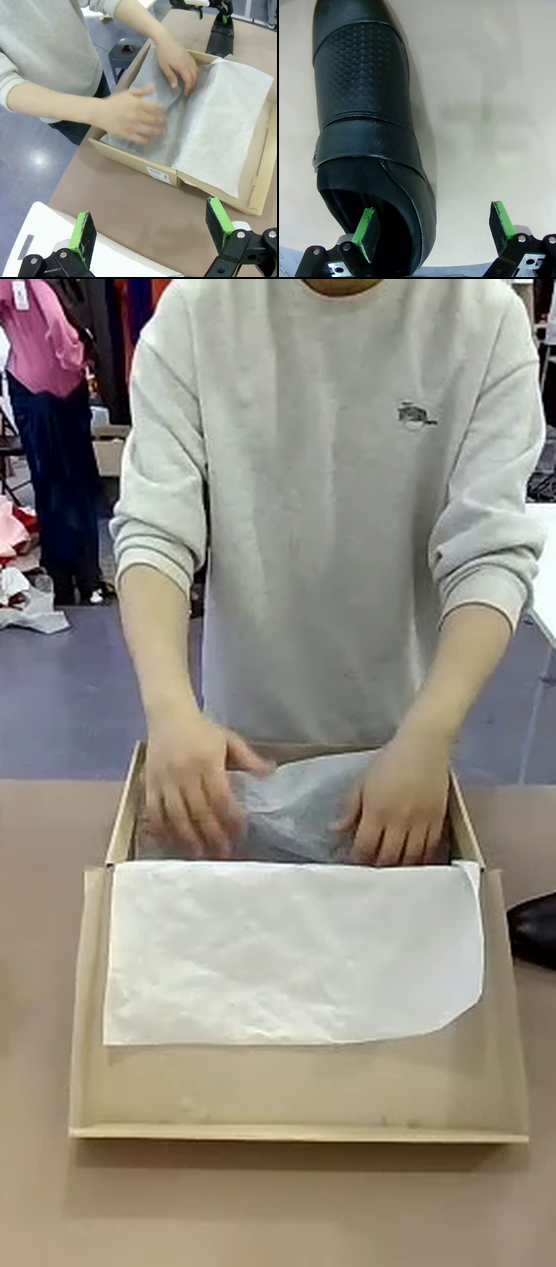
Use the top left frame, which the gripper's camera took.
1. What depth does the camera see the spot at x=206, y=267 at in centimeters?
39.9
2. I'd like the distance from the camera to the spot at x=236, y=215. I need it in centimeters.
43.5
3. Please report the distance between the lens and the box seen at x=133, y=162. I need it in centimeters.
45.2
